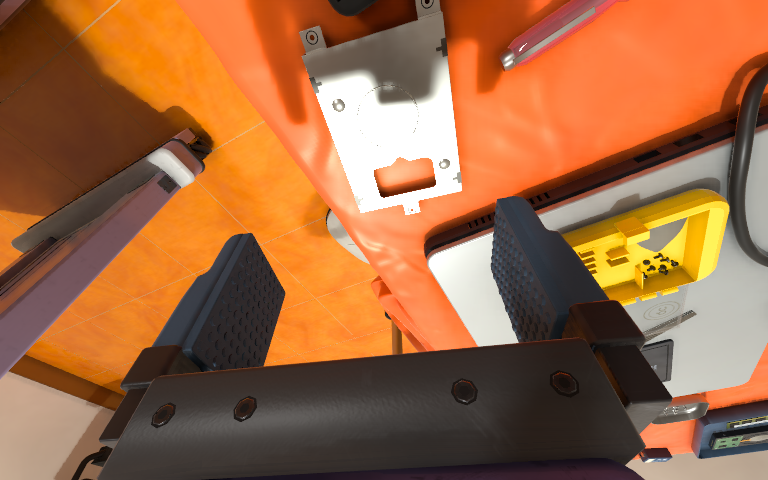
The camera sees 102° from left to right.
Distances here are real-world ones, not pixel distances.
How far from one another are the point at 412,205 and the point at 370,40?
10.3 cm

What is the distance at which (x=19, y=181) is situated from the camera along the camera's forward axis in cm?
105.9

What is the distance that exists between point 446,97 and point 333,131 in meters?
0.07

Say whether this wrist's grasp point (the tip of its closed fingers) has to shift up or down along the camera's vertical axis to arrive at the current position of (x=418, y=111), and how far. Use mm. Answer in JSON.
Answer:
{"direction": "up", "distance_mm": 78}

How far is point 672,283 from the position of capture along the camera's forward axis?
233mm

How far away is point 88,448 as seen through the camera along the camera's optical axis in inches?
74.70

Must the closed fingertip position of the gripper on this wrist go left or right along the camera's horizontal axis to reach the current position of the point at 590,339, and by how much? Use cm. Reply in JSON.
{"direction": "right", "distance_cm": 4.7}

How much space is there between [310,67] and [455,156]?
9.7cm

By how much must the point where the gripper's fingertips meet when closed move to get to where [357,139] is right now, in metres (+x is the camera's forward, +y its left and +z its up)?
(0.056, 0.013, 0.065)

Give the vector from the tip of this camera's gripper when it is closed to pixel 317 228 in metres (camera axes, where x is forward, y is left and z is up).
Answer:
(1.065, 0.254, 0.049)

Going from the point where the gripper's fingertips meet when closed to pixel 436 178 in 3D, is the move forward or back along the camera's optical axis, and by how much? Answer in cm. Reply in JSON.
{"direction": "forward", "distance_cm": 7.3}

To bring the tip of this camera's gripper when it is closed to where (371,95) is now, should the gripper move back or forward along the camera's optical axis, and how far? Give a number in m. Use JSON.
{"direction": "forward", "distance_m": 0.040}

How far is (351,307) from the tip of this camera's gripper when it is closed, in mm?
1431

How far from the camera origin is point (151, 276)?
136.8cm

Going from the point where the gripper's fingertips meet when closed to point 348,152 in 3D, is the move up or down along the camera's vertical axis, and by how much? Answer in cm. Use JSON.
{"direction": "up", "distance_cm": 5.9}

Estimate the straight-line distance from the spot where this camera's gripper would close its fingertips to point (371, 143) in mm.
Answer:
86

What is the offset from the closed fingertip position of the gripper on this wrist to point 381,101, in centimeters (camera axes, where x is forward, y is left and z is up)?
(4.2, -0.1, 8.2)

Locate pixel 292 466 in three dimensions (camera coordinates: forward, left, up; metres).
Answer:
(0.053, 0.016, -0.039)

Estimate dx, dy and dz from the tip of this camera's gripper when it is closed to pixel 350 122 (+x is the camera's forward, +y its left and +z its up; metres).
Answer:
(0.049, 0.017, 0.073)

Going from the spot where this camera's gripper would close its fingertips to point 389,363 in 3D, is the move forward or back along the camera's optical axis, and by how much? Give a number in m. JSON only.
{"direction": "back", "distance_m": 0.067}
